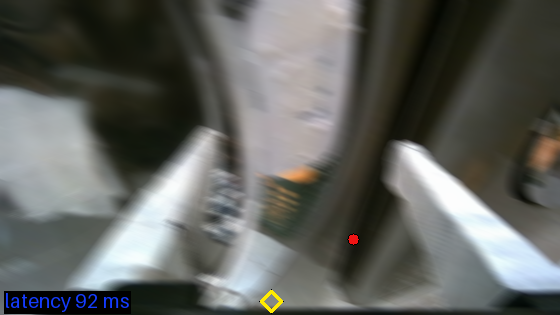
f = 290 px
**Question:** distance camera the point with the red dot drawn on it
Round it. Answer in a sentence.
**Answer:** It's 34 centimeters away.

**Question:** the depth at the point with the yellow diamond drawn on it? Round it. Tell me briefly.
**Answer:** Looks like 33 centimeters.

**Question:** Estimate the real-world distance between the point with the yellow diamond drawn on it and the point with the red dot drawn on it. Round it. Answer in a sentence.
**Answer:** It's about 12 centimeters.

